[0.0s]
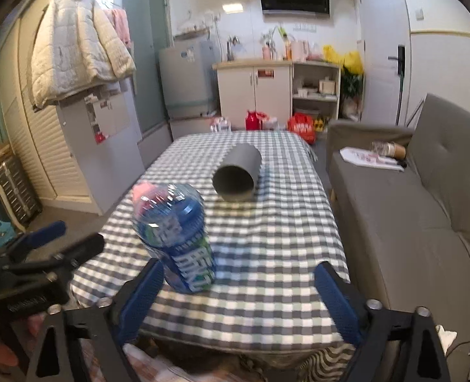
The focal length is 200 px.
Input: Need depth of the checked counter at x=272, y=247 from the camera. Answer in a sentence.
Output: The checked counter at x=272, y=247 is at a depth of 248 mm.
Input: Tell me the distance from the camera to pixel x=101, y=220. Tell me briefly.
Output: Pixel x=101, y=220 sits 1133 mm from the camera.
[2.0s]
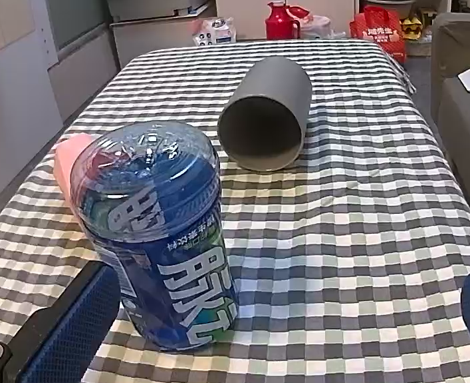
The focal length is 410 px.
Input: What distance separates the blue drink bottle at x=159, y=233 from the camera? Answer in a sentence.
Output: The blue drink bottle at x=159, y=233 has a depth from the camera of 166 mm.
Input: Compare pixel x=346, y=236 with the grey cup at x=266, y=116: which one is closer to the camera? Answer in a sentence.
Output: Between pixel x=346, y=236 and the grey cup at x=266, y=116, the lens is nearest to pixel x=346, y=236.
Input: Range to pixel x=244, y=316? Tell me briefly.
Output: Pixel x=244, y=316 lies at roughly 232 mm from the camera.
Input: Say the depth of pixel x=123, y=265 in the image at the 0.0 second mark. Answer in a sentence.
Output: From where the picture was taken, pixel x=123, y=265 in the image at the 0.0 second mark is about 239 mm away.
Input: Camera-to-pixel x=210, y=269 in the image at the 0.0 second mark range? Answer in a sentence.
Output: The camera sees pixel x=210, y=269 in the image at the 0.0 second mark at a depth of 202 mm.
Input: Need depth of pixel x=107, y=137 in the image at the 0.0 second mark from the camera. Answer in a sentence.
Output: The range from the camera to pixel x=107, y=137 in the image at the 0.0 second mark is 1182 mm.
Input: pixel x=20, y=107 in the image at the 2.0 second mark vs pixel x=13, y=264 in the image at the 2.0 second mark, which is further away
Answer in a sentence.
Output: Checking pixel x=20, y=107 in the image at the 2.0 second mark against pixel x=13, y=264 in the image at the 2.0 second mark, the farther from the camera turns out to be pixel x=20, y=107 in the image at the 2.0 second mark.
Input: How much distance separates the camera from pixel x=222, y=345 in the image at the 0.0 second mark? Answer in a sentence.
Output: The distance from the camera to pixel x=222, y=345 in the image at the 0.0 second mark comes out to 153 mm.
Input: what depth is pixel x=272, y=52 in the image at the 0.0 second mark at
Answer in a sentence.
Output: As far as I can tell, pixel x=272, y=52 in the image at the 0.0 second mark is 1592 mm from the camera.
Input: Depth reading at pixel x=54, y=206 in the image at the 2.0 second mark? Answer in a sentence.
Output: The depth at pixel x=54, y=206 in the image at the 2.0 second mark is 339 mm.
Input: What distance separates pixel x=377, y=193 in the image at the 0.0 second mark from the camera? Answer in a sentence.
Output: The camera is separated from pixel x=377, y=193 in the image at the 0.0 second mark by 631 mm.
